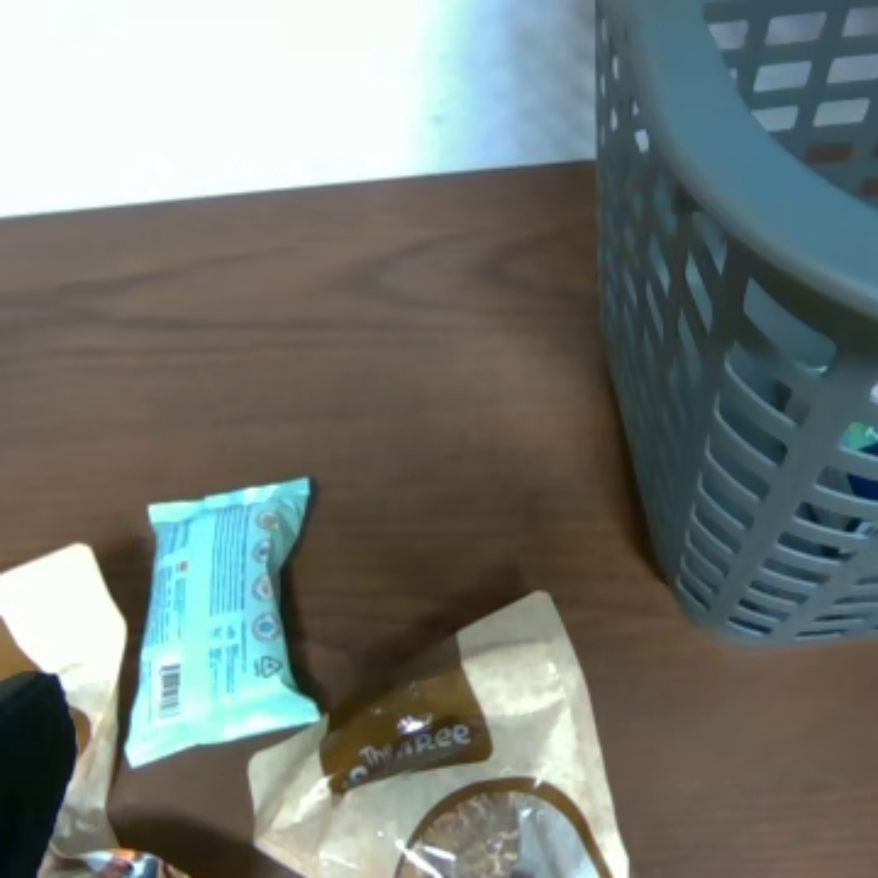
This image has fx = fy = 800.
Operator: Which direction and how far sideways to align the fingertips with the teal packet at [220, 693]? Use cm. Format: JSON Positive means right.
Robot: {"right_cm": -9.7}
Operator: Would moving the gripper 9cm in its pointing direction leave it still before the teal packet? Format: JSON
Robot: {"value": true}
Operator: What's the forward offset of the brown snack pouch at [442, 781] from the fingertips along the tool axis? Use cm. Format: JSON
Robot: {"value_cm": 14.5}
